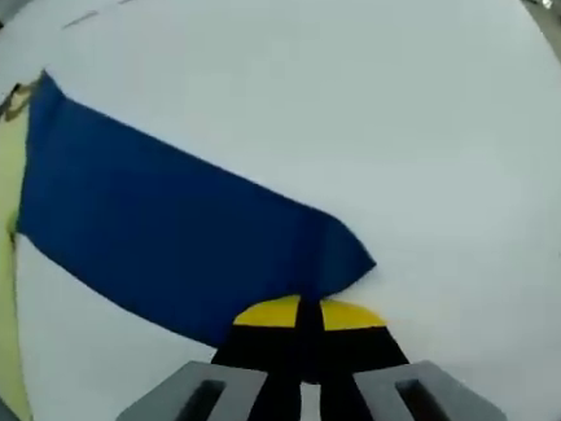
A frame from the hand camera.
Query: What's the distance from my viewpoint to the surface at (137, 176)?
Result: 16.2 centimeters
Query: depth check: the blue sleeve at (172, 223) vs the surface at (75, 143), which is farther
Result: The surface at (75, 143)
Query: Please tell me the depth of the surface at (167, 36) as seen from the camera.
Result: 20.4 centimeters
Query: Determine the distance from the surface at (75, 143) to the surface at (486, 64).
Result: 34.8 centimeters
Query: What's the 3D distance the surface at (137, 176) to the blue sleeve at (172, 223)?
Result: 4.5 centimeters
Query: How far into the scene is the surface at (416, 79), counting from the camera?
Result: 15.2 centimeters
